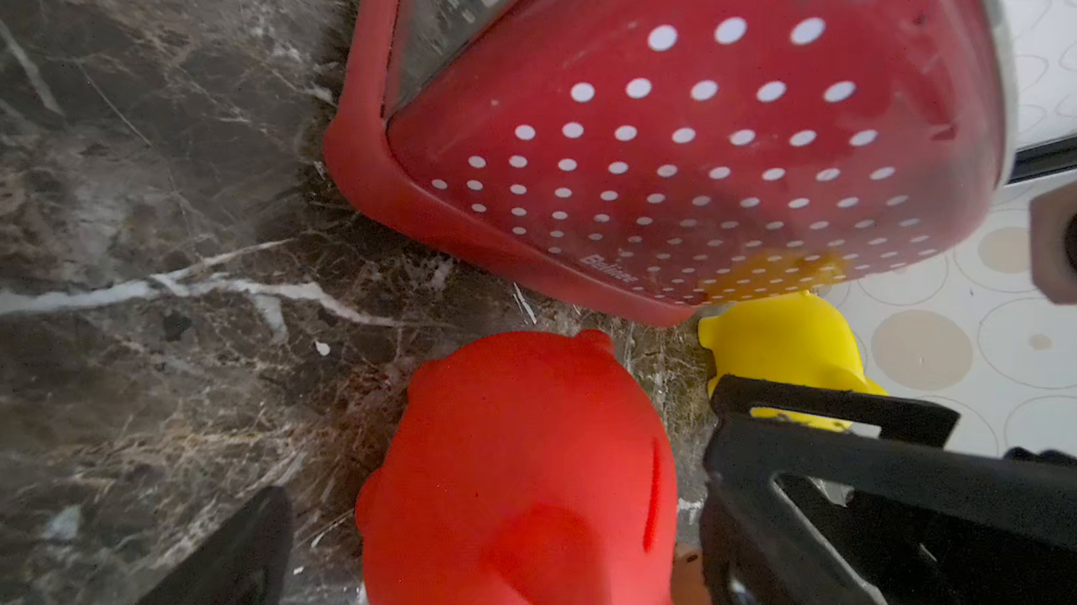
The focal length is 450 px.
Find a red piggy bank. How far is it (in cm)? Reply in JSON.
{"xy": [520, 498], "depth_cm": 11.9}
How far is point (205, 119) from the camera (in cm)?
16.9
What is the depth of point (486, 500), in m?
0.12
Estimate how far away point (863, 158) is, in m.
0.14
